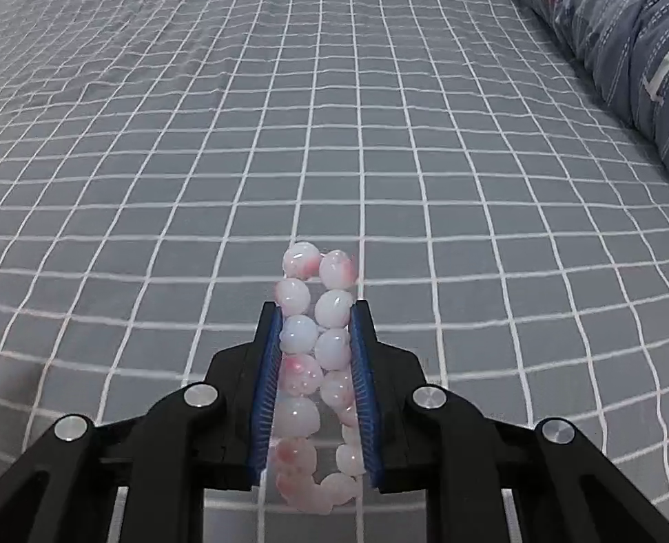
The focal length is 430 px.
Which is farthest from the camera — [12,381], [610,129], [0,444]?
[610,129]

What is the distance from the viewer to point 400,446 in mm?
69

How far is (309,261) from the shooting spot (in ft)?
0.41

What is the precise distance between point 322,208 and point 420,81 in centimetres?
23.9

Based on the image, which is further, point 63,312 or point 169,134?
point 169,134

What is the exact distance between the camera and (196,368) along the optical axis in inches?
9.45

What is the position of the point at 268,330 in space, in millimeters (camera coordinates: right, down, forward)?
(-16, 14, 100)

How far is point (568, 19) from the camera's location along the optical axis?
1.456ft

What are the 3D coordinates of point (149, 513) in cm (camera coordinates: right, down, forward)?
(-2.5, 3.4, 4.8)

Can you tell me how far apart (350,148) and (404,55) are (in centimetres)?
21.7

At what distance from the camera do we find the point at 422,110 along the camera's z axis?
41.7 cm

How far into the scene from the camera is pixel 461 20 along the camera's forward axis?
1.846 ft

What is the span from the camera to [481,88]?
0.45 meters

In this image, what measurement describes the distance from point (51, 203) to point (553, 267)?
426mm

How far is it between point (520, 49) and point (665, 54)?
271 millimetres

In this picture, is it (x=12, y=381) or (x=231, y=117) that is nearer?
(x=12, y=381)

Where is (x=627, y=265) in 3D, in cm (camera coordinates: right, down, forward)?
(23.2, 0.4, 28.0)

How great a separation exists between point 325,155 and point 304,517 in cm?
28.9

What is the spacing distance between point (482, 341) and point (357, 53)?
1.332 ft

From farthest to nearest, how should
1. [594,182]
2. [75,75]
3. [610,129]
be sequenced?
[75,75] → [610,129] → [594,182]

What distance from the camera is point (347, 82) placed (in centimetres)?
44.7

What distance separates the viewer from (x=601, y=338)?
0.24m

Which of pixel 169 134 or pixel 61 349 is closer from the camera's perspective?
pixel 61 349
